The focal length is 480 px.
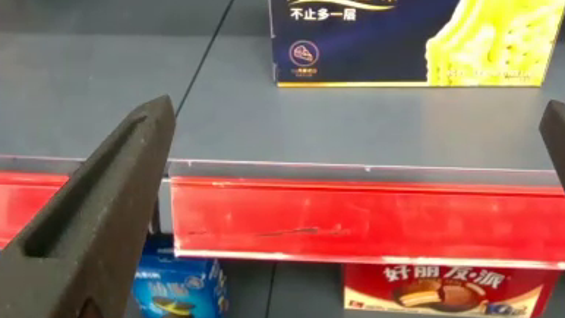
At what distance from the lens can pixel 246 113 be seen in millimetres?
265

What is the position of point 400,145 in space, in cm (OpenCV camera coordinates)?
(6.0, -0.7, 23.9)

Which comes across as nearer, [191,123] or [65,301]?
[65,301]

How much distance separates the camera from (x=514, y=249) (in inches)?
8.84

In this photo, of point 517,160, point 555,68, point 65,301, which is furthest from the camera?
point 555,68

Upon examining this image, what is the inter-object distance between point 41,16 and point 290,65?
21.7cm

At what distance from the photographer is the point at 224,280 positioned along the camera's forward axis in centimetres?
60.0

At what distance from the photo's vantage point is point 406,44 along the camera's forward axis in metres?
0.26

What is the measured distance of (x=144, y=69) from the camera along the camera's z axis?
0.31 meters

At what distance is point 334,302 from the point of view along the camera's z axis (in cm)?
62.5

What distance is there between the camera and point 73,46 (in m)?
0.33

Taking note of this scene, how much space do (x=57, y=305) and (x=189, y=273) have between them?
483 millimetres

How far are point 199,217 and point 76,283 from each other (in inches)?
6.49

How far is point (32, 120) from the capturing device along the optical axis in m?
0.27

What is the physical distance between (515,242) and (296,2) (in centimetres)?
16.3

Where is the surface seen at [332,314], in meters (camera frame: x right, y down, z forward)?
(0.065, 0.195, 0.615)

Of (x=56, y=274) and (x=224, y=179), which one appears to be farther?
(x=224, y=179)

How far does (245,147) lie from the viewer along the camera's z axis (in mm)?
243

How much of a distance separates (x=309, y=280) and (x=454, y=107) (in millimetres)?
435

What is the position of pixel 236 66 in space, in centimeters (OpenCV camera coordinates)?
(-2.9, -5.9, 30.5)

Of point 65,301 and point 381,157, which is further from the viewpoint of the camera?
point 381,157

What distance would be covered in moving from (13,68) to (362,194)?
0.24m

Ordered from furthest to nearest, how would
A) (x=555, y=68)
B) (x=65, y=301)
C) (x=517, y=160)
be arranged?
(x=555, y=68) > (x=517, y=160) > (x=65, y=301)
